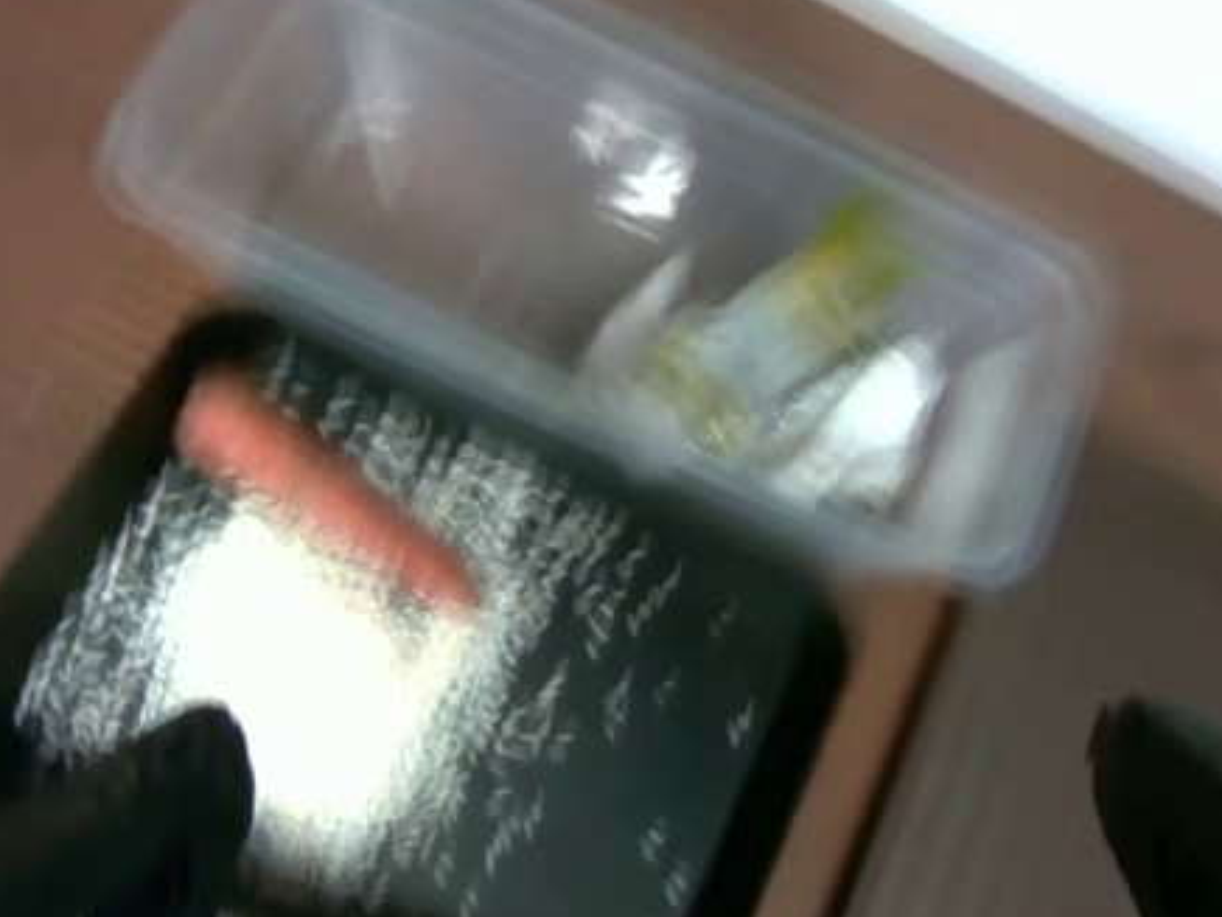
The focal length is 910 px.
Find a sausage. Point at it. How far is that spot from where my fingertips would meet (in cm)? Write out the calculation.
Where the fingertips would meet: pixel (655, 747), depth ≈ 9.5 cm
Sausage: pixel (245, 441), depth ≈ 32.4 cm
Ahead = object depth − fingertip depth = 32.4 − 9.5 = 22.9 cm
Right of the fingertips ≈ -14.9 cm
Down from the fingertips ≈ -2.8 cm
Total distance = √(ahead² + right² + down²) = √(22.9² + (-14.9)² + (-2.8)²) = 27.5 cm
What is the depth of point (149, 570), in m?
0.33
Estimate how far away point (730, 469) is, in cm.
29.5
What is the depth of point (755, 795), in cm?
35.4
